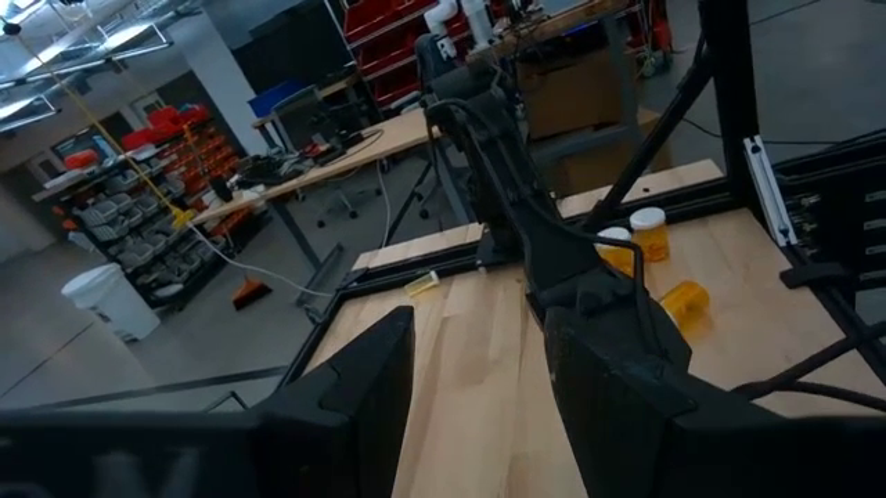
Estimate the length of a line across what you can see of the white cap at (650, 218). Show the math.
Physical span ≈ 4.7 cm
Opposite edges: (630, 221), (665, 216)
Span in pixels = √((665 − 630)² + (221 − 216)²) = 35 px
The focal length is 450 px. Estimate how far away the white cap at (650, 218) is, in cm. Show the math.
Distance from the camera = focal length × physical span ÷ span in pixels = 450 × 4.7 ÷ 35 = 60.4 cm
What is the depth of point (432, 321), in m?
0.74
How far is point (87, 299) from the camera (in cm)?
329.5
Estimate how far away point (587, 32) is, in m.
2.29
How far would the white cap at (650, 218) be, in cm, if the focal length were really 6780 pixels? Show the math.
Distance from the camera = focal length × physical span ÷ span in pixels = 6780 × 4.7 ÷ 35 = 910.5 cm
